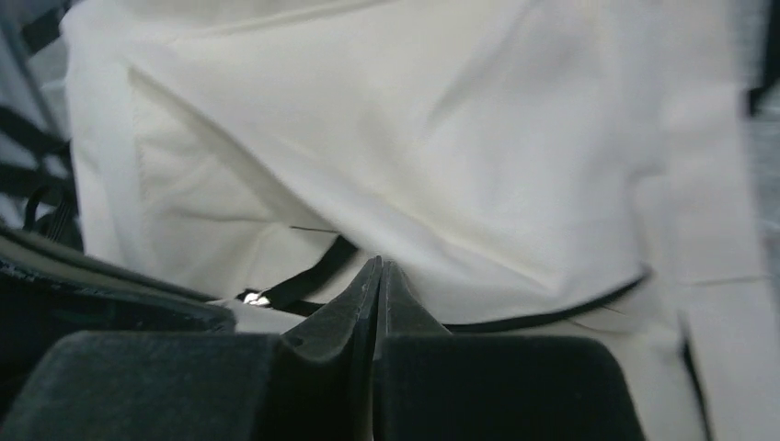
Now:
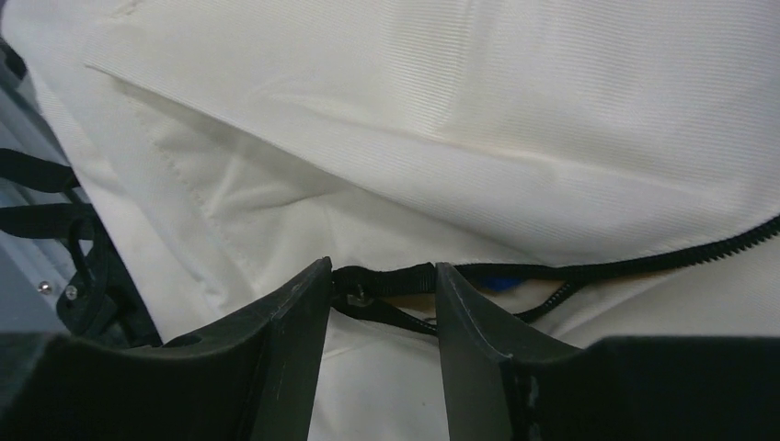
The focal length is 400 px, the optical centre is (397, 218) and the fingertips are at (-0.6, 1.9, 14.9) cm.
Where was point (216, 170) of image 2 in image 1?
[176, 174]
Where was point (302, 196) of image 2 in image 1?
[241, 217]
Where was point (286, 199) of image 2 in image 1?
[226, 216]
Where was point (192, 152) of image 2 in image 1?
[164, 151]
